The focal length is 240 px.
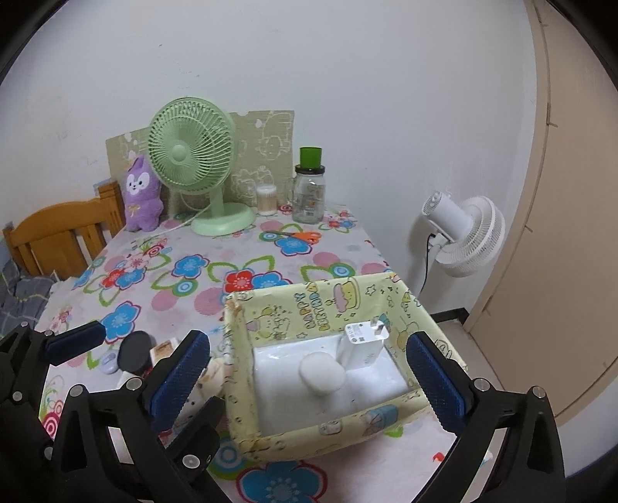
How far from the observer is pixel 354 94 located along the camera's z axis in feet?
1.740

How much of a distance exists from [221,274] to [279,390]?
0.250 meters

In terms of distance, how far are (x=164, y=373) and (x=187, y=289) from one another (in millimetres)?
338

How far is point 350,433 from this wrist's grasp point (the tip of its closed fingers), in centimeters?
7.9

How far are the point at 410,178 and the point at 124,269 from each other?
851 mm

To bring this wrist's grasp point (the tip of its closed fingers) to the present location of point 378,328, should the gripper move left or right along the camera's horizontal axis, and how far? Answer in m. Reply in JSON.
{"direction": "right", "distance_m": 0.076}

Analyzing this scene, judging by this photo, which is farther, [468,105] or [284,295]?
[468,105]

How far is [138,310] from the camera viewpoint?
1.059 feet

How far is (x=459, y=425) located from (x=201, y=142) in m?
0.490

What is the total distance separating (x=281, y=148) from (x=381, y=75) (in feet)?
1.219

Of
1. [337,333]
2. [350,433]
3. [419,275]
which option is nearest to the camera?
[350,433]

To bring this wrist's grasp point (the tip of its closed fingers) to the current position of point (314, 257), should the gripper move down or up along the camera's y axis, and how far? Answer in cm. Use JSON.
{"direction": "up", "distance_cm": 5.2}

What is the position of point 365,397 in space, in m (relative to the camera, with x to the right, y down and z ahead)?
(0.066, 0.147, 0.229)

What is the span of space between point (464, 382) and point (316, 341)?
0.768ft

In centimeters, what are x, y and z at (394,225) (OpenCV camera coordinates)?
(31.1, -14.0, 79.4)

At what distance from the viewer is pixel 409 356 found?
0.103m

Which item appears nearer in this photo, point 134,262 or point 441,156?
point 134,262

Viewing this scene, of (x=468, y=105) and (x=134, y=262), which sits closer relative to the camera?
(x=134, y=262)

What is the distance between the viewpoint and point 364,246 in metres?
0.509

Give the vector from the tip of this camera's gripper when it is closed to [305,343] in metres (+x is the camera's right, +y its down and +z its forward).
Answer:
(-0.003, 0.060, 0.156)

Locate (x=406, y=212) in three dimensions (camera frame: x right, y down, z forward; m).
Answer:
(0.351, -0.184, 0.770)

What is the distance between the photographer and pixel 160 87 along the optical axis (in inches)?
16.67

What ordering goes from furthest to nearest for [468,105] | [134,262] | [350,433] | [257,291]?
[468,105] → [134,262] → [257,291] → [350,433]

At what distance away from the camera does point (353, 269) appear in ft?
1.439

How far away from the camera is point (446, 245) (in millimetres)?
666

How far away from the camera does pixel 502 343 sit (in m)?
0.888

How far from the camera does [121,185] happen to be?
1.821 ft
